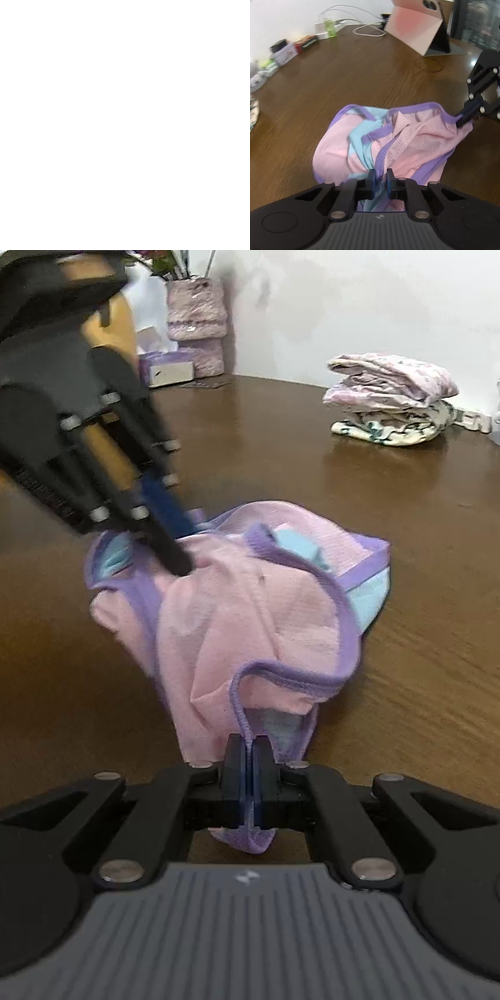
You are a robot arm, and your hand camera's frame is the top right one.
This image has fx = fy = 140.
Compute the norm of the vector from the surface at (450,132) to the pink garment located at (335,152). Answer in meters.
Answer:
0.167 m
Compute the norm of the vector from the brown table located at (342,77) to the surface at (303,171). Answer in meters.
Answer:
0.225 m
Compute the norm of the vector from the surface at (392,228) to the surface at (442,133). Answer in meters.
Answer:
0.163 m
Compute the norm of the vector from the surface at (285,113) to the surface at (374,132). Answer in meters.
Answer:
0.222 m
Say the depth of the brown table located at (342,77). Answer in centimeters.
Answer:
31.8 cm
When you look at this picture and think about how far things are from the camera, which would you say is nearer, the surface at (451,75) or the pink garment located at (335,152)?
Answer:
The pink garment located at (335,152)
